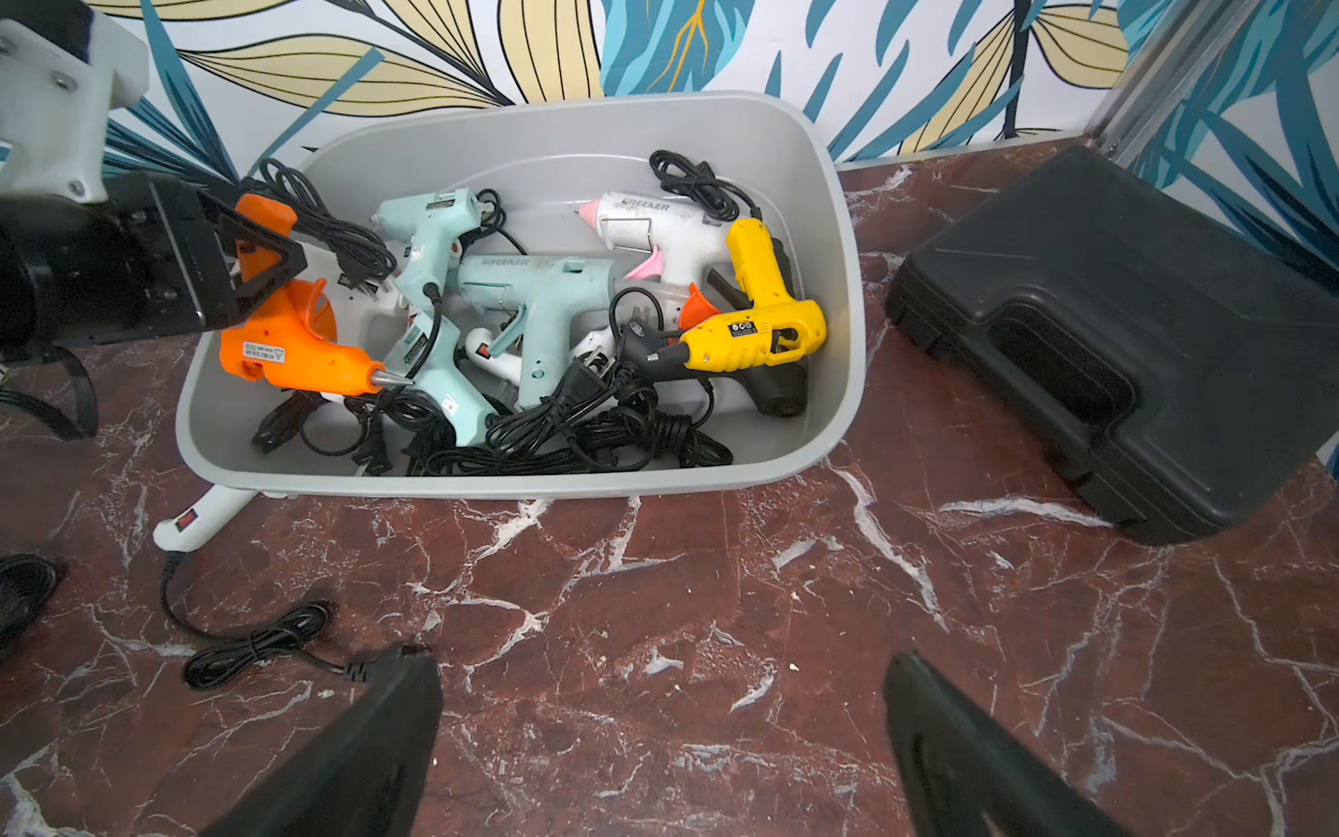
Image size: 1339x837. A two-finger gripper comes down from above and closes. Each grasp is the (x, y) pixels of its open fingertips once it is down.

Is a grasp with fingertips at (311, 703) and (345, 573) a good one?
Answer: Yes

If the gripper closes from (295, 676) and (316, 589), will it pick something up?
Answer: Yes

